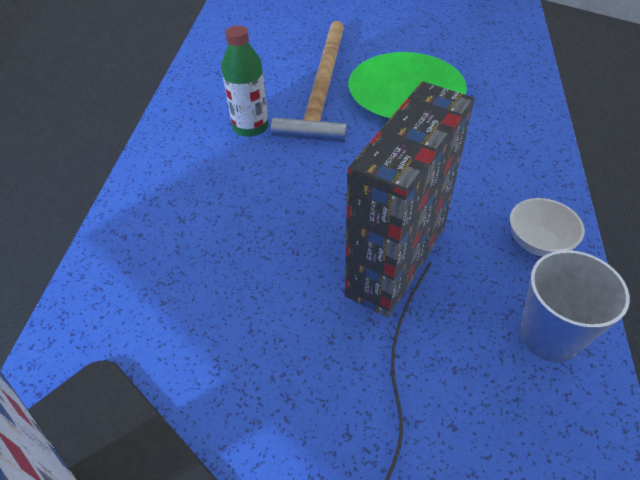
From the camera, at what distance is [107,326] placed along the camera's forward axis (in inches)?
23.98

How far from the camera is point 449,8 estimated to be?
1054 mm

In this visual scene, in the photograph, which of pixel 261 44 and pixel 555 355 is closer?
pixel 555 355

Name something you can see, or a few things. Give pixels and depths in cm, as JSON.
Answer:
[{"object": "bowl", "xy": [545, 226], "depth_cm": 68.3}, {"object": "cup", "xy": [573, 298], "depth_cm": 57.7}]

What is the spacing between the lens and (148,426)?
0.524m

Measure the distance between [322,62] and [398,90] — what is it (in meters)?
0.136

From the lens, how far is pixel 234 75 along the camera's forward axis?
737 mm

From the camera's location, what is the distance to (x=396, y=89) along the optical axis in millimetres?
880

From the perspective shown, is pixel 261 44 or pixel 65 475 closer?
pixel 65 475

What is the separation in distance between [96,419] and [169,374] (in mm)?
80

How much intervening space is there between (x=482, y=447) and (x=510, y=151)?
43.9 centimetres

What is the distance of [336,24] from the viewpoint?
97.5 cm

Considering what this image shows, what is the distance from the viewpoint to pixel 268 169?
77.0 centimetres

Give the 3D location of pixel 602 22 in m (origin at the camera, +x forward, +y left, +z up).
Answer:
(2.477, -1.294, 0.996)

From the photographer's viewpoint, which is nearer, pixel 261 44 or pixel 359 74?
pixel 359 74

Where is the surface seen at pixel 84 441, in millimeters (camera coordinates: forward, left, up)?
(516, 225, -192)

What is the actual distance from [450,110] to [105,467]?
0.467 m

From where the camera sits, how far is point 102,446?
513 millimetres
